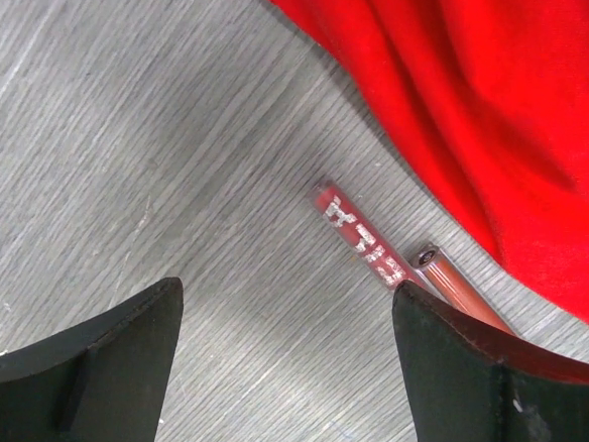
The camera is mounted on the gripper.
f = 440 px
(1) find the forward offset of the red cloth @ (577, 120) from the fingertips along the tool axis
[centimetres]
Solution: 1.0 centimetres
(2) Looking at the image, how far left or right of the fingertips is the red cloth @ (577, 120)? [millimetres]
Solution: 75 millimetres to the right
